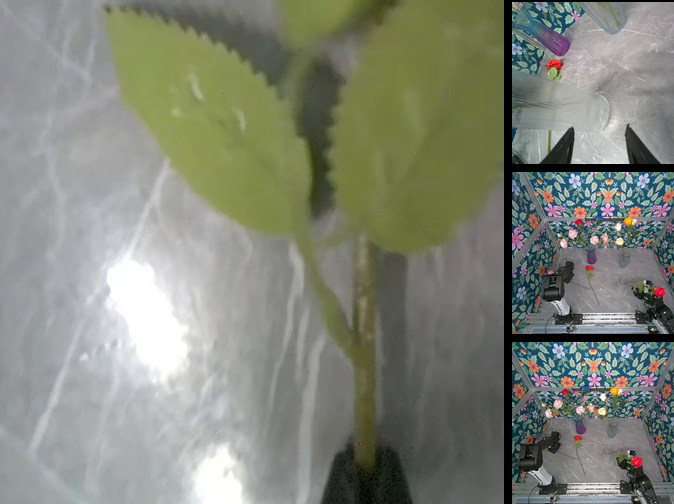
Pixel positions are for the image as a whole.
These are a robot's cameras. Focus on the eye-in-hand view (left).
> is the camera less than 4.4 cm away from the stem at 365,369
Nope
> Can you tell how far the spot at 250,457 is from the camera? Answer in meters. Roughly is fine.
Around 0.10 m
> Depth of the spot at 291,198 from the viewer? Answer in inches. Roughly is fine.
Around 3 in
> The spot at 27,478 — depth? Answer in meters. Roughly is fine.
Around 0.11 m
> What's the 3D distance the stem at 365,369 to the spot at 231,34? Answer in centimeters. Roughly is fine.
Around 6 cm
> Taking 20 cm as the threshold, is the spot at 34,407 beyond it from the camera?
Nope
